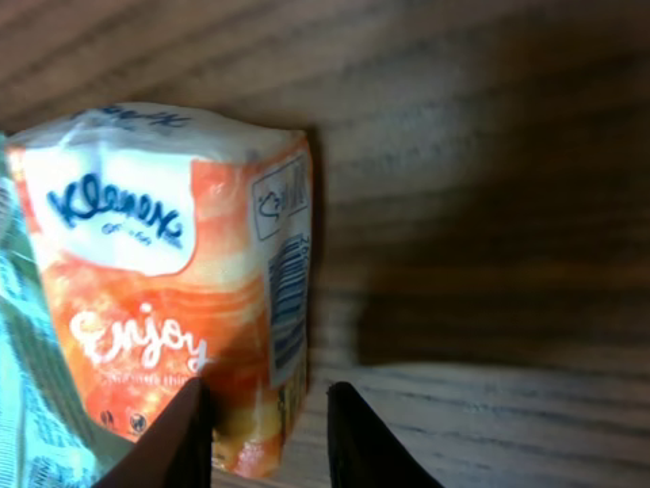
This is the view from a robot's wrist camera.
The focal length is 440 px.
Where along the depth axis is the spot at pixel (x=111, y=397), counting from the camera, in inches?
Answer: 3.8 in
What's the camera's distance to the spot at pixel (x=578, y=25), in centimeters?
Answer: 7.1 cm
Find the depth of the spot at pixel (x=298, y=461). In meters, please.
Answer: 0.124 m
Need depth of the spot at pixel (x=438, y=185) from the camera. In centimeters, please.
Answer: 8.6 cm
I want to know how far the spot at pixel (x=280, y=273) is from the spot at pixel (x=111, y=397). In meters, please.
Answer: 0.050 m
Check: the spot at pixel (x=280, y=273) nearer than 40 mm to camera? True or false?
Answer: false
